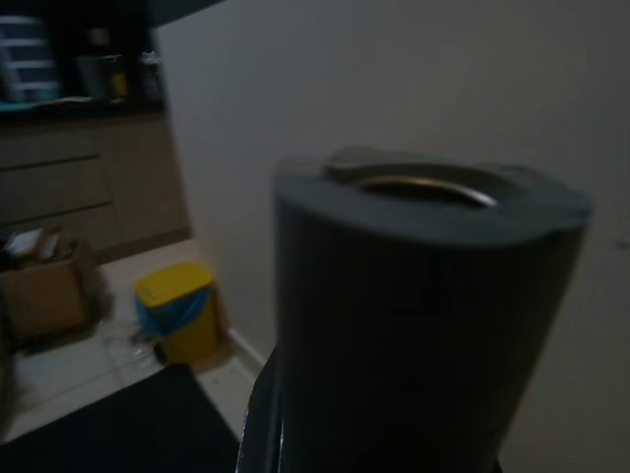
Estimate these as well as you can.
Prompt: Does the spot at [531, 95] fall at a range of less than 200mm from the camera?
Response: No.

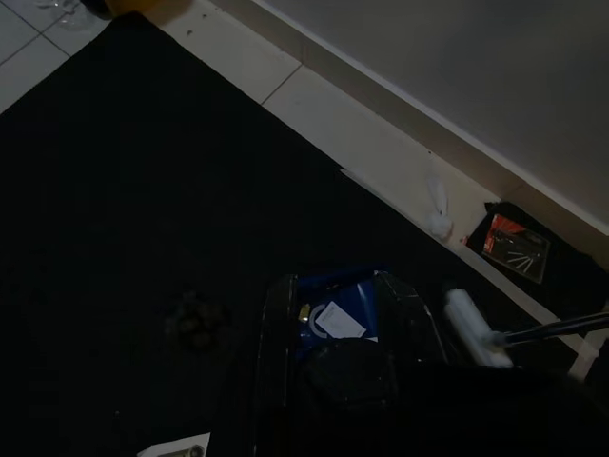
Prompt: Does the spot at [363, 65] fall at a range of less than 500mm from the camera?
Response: No.

